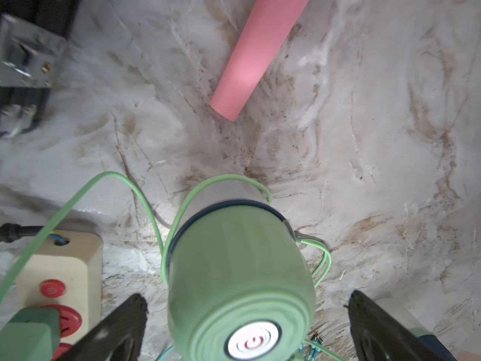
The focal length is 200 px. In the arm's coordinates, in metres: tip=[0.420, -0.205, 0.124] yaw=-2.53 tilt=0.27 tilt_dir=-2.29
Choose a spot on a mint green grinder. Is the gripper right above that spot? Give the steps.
Mint green grinder: at (240, 274)
Going straight down, the gripper lands at: (247, 302)
Offset right in the picture ~ -0.003 m
Offset up in the picture ~ 0.015 m
Picture right, in the arm's axes = (cos(yaw), sin(yaw)) = (cos(-2.53), sin(-2.53)) = (-0.819, -0.574)
Picture up, in the arm's axes = (-sin(yaw), cos(yaw)) = (0.574, -0.819)
Move = offset right * picture right + offset up * picture up = -0.003 * (-0.819, -0.574) + 0.015 * (0.574, -0.819) = (0.011, -0.011) m
Goal = tip + move = (0.420, -0.205) + (0.011, -0.011) = (0.431, -0.216) m
Length of the move = sqrt(0.011**2 + (-0.011)**2) = 0.016 m
Lined up (within 0.02 m)? 0.016 < 0.02, so yes
